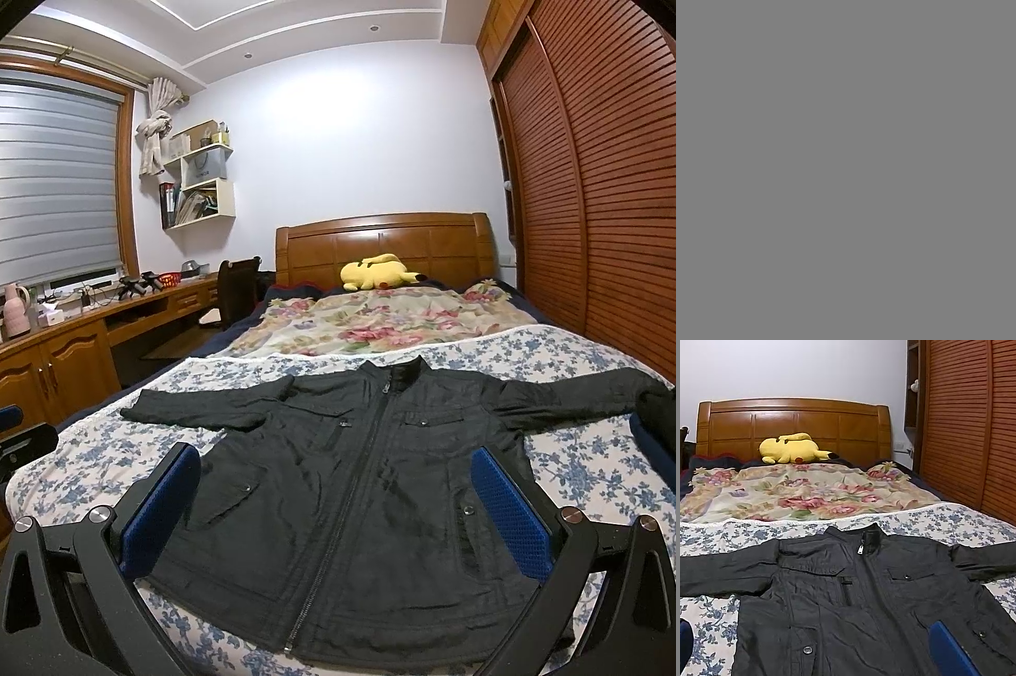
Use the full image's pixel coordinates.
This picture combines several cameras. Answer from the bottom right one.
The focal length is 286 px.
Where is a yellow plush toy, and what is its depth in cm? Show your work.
Location: (792, 448)
Edge pixels: (759, 449), (818, 447)
Size in the image = √((818 − 759)² + (449 − 447)²) = 59 px
Actual size ≈ 37.6 cm
Depth = focal length × actual size ÷ size in the image = 286 × 37.6 ÷ 59 = 182.3 cm
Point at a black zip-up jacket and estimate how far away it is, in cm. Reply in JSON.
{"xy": [863, 639], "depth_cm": 40.5}
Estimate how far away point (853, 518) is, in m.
0.95
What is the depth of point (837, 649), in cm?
38.6
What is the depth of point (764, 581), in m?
0.55
